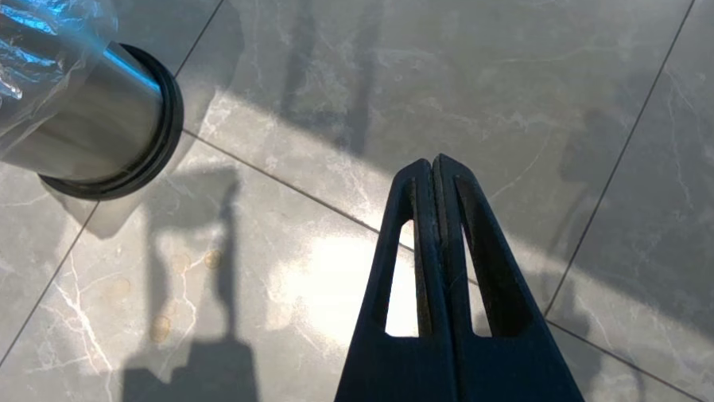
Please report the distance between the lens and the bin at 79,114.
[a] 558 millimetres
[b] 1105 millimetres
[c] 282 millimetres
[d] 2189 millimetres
a

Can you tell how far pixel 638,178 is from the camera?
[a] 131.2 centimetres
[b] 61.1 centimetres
b

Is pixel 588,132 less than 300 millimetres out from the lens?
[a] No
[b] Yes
a

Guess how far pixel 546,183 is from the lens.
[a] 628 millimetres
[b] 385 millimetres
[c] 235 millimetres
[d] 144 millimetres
a

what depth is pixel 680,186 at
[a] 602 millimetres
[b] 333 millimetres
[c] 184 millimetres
a

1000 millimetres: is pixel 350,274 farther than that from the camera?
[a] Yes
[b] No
b

